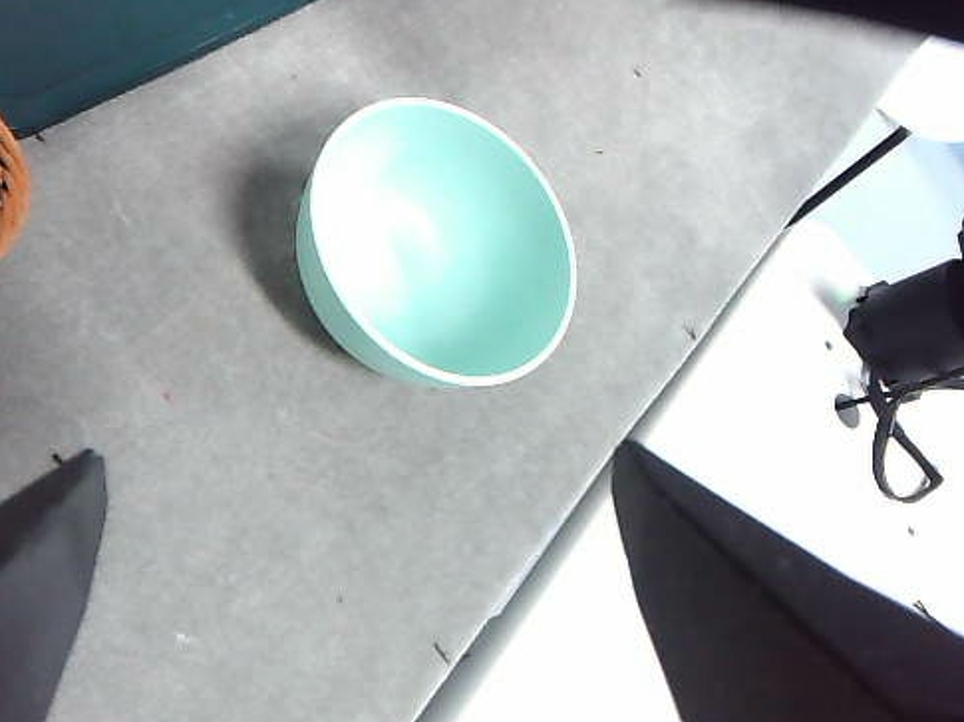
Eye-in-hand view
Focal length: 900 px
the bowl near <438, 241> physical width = 11.6 centimeters.
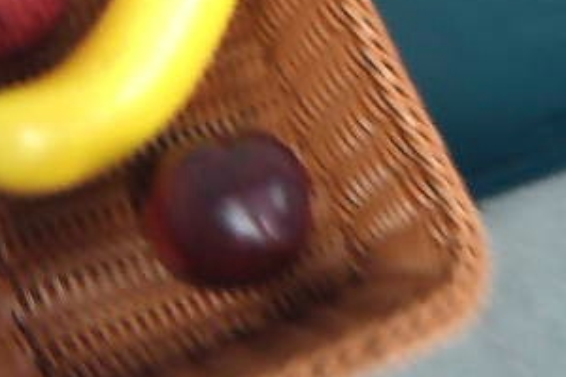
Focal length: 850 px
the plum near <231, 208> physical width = 5.8 centimeters.
